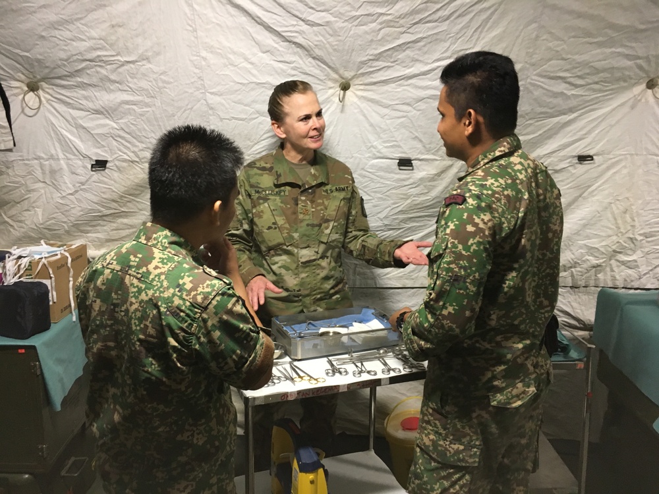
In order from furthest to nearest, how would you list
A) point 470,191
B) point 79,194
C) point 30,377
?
point 79,194 > point 30,377 > point 470,191

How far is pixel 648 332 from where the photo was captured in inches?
82.7

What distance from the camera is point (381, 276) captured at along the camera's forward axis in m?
2.65

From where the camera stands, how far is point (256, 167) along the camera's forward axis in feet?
7.28

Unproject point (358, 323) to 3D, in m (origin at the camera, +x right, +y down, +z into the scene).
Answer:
(0.10, 0.26, 1.94)

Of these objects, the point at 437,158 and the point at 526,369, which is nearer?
the point at 526,369

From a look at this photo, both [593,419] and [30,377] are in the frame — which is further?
[593,419]

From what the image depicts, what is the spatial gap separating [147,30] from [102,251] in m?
0.96

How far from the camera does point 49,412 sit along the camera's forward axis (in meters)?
2.12

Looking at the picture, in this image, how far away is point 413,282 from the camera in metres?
2.67

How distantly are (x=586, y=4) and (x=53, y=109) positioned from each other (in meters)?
2.25

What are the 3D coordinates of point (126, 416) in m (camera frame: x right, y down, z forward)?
(-0.44, 0.37, 1.24)

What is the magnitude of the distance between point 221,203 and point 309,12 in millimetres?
1397

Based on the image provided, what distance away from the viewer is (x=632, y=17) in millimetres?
2350

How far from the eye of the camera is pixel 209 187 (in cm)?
116

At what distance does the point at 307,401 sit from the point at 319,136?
1132 mm

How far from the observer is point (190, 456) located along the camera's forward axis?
1.28 metres

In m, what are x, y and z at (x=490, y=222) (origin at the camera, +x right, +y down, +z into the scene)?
(0.38, -0.06, 1.33)

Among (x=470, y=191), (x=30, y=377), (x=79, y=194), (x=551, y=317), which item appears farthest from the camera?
(x=79, y=194)

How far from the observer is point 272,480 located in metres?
2.04

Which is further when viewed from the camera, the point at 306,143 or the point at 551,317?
the point at 306,143

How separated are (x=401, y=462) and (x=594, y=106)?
5.66ft

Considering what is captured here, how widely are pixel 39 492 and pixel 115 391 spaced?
1.21m
